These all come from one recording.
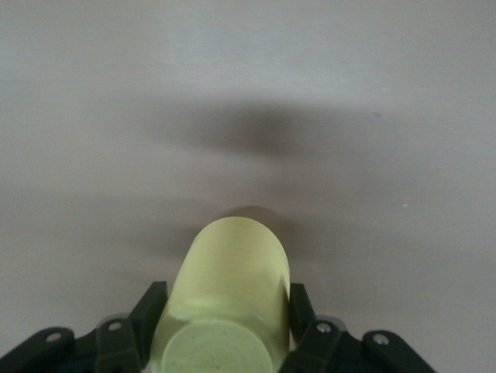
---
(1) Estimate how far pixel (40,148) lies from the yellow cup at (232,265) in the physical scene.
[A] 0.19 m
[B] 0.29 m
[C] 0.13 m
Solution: A
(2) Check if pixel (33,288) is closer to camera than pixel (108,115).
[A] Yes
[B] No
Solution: B
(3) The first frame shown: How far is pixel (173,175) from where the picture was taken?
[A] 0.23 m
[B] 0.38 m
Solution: A
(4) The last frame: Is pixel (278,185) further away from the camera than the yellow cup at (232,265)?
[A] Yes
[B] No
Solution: A
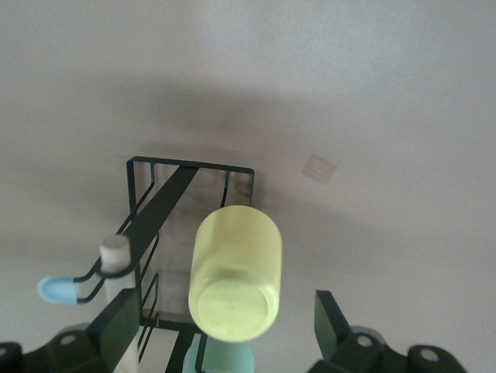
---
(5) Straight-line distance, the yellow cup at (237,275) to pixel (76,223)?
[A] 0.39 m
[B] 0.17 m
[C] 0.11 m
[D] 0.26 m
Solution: D
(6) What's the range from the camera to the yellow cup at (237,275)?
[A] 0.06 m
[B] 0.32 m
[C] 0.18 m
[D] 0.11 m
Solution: C
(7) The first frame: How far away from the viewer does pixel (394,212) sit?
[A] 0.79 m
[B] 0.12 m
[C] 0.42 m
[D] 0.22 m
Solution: D
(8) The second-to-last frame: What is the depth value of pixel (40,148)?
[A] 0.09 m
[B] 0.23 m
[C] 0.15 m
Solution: B
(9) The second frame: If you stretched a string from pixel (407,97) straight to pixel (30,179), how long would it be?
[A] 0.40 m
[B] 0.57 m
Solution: A
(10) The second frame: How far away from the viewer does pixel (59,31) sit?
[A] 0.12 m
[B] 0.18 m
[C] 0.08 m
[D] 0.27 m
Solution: D
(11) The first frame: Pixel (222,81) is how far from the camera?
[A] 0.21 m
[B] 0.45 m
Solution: A
